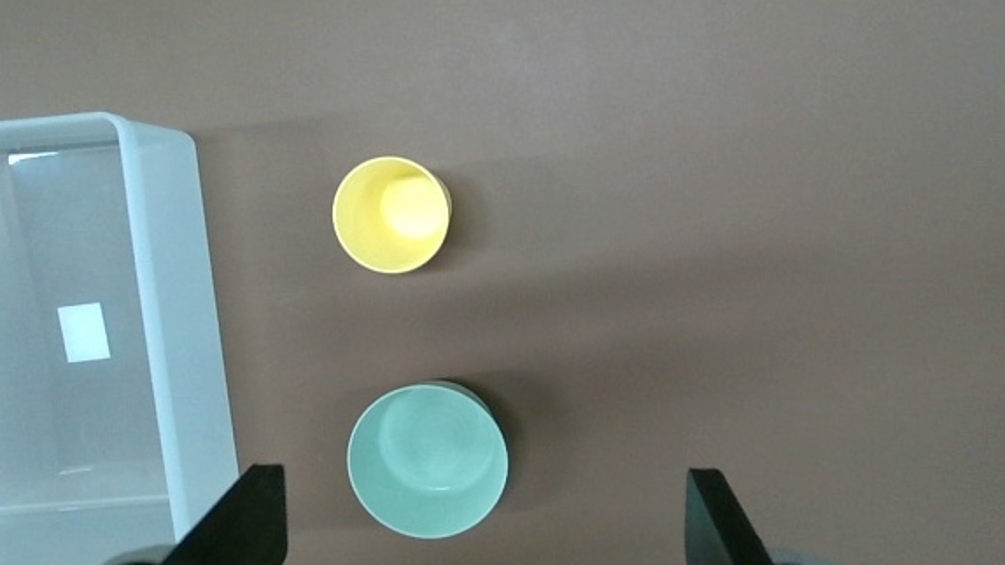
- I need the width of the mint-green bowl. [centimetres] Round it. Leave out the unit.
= 12
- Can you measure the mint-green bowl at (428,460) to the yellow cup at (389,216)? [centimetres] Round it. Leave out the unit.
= 20
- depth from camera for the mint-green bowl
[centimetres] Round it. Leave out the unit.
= 55
